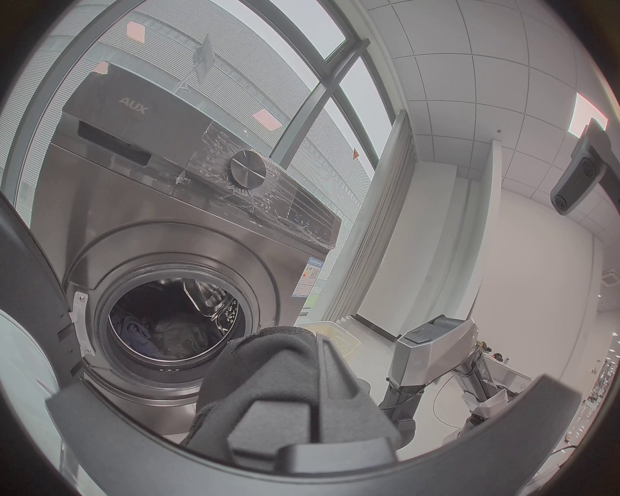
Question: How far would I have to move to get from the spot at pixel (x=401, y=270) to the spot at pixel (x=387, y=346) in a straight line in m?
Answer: Roughly 1.07m.

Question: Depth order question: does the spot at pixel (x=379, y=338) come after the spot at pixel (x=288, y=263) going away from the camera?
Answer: Yes.

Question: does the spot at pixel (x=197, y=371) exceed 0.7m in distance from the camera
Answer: No.

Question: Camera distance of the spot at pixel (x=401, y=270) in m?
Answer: Maybe 2.24m.

